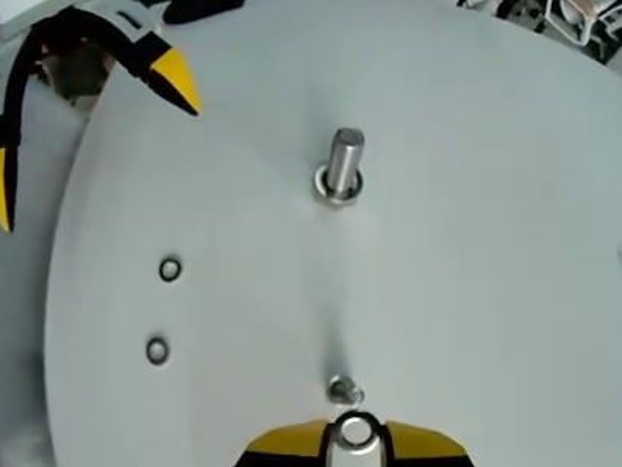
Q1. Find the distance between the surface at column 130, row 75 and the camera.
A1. 0.310 m

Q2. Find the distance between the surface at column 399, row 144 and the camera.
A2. 0.276 m

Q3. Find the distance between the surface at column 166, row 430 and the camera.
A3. 0.176 m

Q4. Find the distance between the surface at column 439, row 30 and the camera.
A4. 0.373 m

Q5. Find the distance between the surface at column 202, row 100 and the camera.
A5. 0.289 m

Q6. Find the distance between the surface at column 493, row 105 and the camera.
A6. 0.315 m

